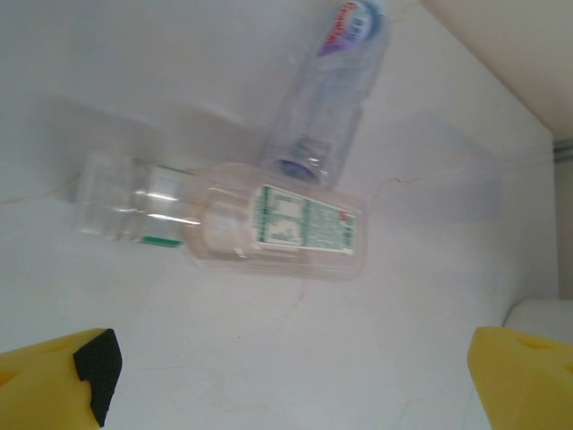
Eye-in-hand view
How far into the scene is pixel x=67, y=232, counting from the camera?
17.6 centimetres

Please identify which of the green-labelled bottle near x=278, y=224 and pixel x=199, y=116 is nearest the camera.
The green-labelled bottle near x=278, y=224

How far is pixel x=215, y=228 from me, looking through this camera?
17.3 centimetres

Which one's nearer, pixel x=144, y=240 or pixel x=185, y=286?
Pixel x=144, y=240

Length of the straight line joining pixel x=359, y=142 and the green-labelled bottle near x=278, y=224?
16.5 centimetres

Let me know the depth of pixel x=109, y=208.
14.9 centimetres

